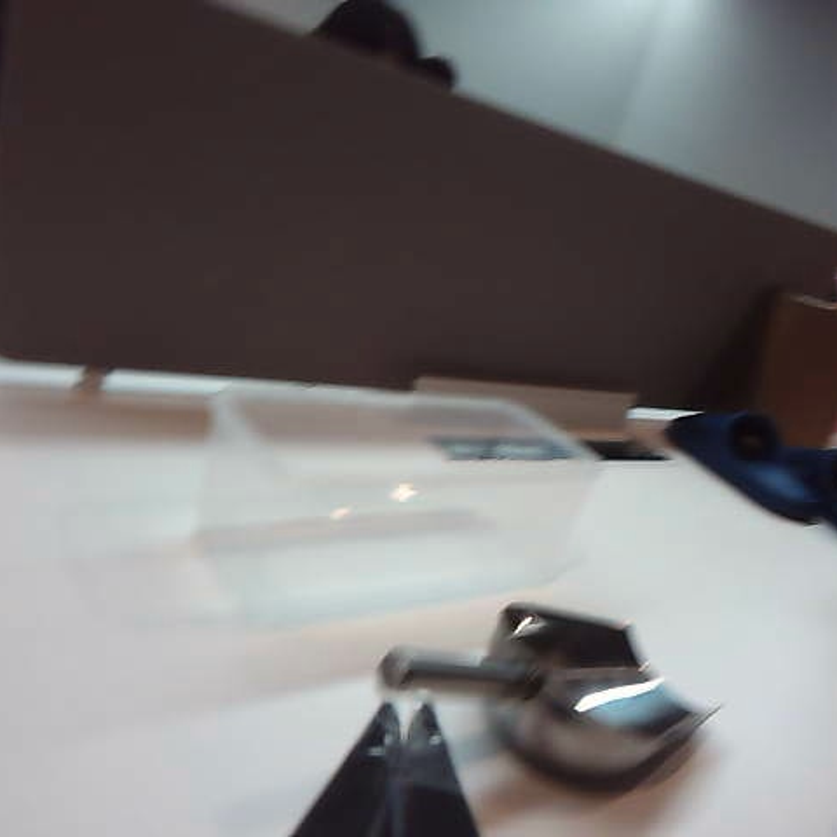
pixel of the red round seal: not visible
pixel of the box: 382,497
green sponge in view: no
